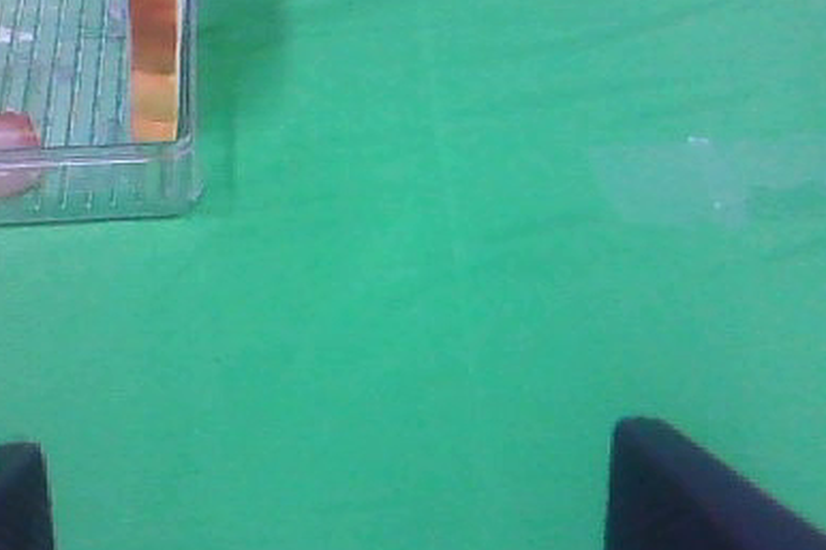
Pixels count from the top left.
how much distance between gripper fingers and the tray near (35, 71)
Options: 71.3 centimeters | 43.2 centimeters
43.2 centimeters

